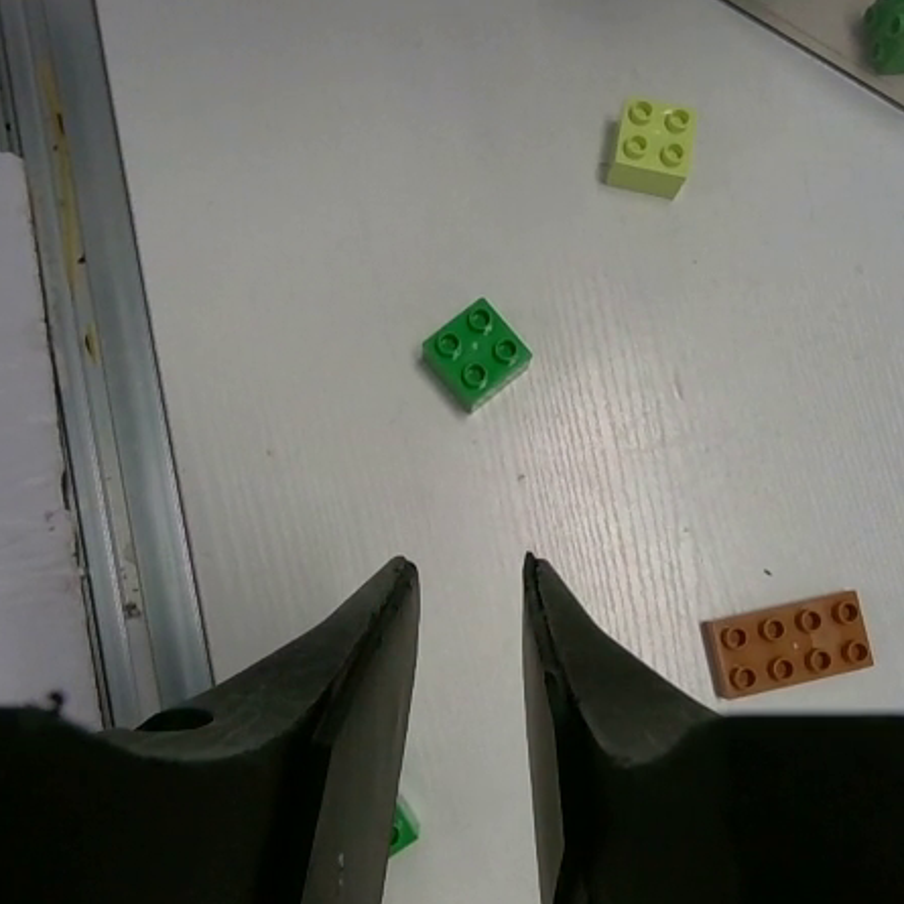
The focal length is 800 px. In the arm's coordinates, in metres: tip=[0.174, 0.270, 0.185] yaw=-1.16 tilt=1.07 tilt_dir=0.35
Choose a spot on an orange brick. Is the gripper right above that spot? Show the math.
Orange brick: pixel (807, 640)
Going straight down, the gripper lands at: (442, 607)
Gap right in the picture: about 0.148 m
Gap up in the picture: about -0.013 m
Picture right, in the arm's axes = (cos(yaw), sin(yaw)) = (cos(-1.16), sin(-1.16)) = (0.399, -0.917)
Picture up, in the arm's axes = (-sin(yaw), cos(yaw)) = (0.917, 0.399)
Move = gap right * picture right + gap up * picture up = 0.148 * (0.399, -0.917) + (-0.013) * (0.917, 0.399) = (0.047, -0.141) m
Goal = tip + move = (0.174, 0.270) + (0.047, -0.141) = (0.221, 0.129) m
Length of the move = sqrt(0.047^2 + (-0.141)^2) = 0.149 m
Lined up (within 0.02 m)? 0.149 >= 0.02, so no
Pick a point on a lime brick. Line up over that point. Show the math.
Lime brick: pixel (657, 133)
Going straight down, the gripper lands at: (442, 607)
Gap right in the picture: about 0.086 m
Gap up in the picture: about 0.198 m
Picture right, in the arm's axes = (cos(yaw), sin(yaw)) = (cos(-1.16), sin(-1.16)) = (0.399, -0.917)
Picture up, in the arm's axes = (-sin(yaw), cos(yaw)) = (0.917, 0.399)
Move = gap right * picture right + gap up * picture up = 0.086 * (0.399, -0.917) + 0.198 * (0.917, 0.399) = (0.216, 0.000) m
Goal = tip + move = (0.174, 0.270) + (0.216, 0.000) = (0.390, 0.270) m
Length of the move = sqrt(0.216^2 + 0.000^2) = 0.216 m
Lined up before the move (within 0.02 m)? 0.216 >= 0.02, so no
